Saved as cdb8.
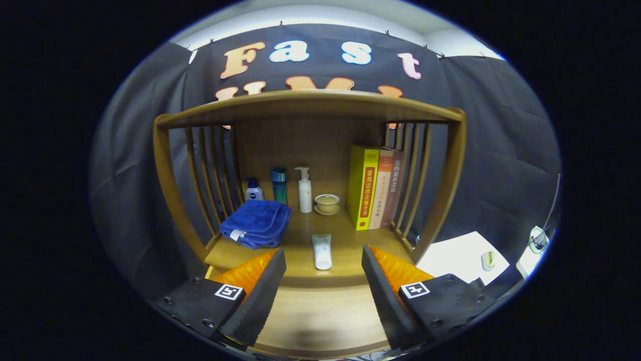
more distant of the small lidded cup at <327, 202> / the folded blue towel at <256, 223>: the small lidded cup
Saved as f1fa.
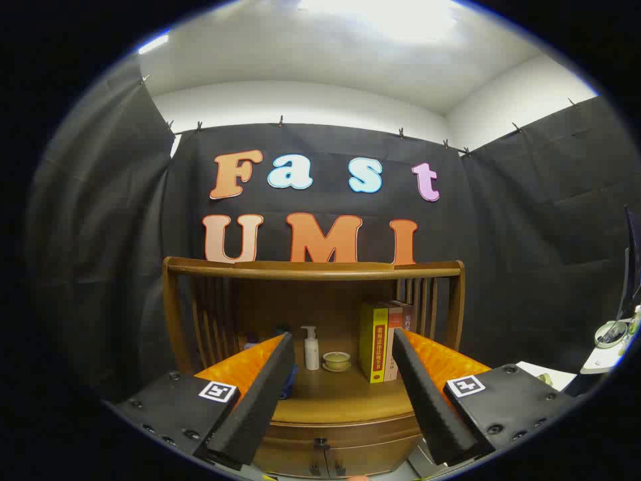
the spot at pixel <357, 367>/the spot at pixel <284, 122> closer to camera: the spot at pixel <357, 367>
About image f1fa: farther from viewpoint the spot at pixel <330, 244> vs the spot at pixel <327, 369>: the spot at pixel <330, 244>
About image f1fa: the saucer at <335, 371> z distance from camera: 59.8 cm
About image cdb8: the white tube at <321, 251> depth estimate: 40.8 cm
